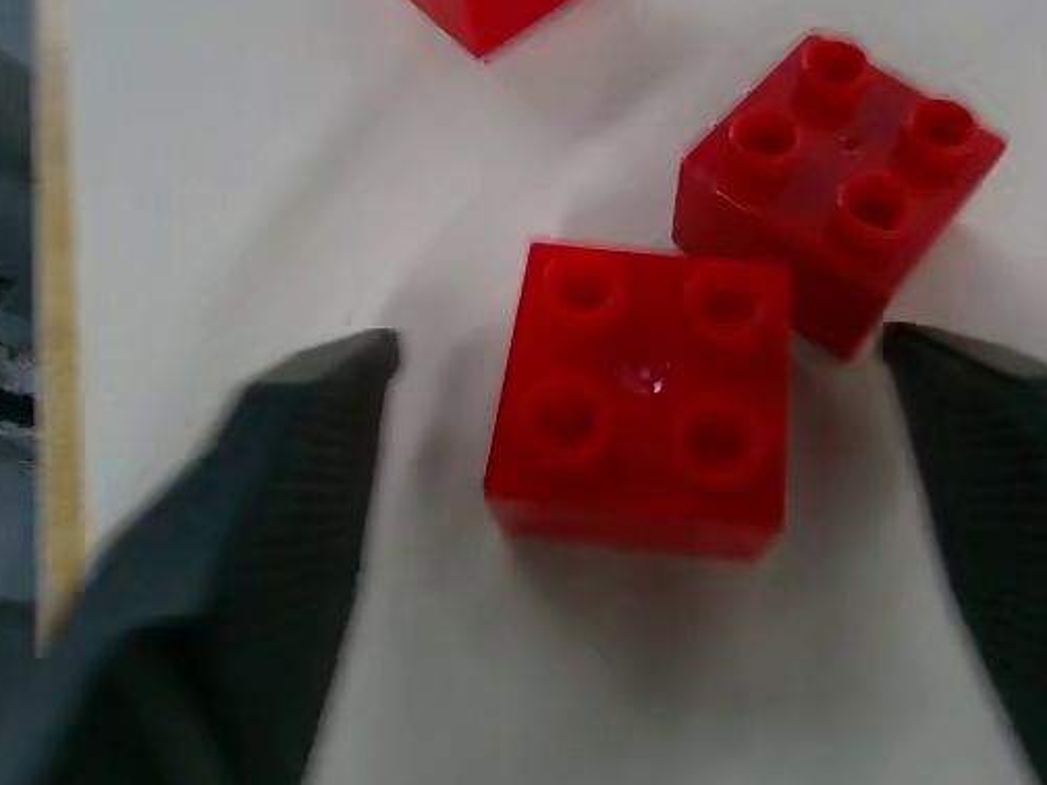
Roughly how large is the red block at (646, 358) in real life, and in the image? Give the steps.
Real size ~ 3.4 cm
Edge pixels: (629, 547), (657, 253)
Size in pixels = sqrt((657 - 629)**2 + (547 - 253)**2) = 295 px
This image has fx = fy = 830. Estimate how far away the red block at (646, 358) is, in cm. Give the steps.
Distance = focal length * real size / size in pixels = 830 * 3.4 / 295 = 9.6 cm
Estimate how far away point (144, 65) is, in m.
0.139
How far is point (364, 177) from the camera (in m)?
0.128
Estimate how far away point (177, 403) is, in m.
0.108
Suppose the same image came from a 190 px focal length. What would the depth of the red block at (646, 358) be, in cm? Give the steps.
Distance = focal length * real size / size in pixels = 190 * 3.4 / 295 = 2.2 cm
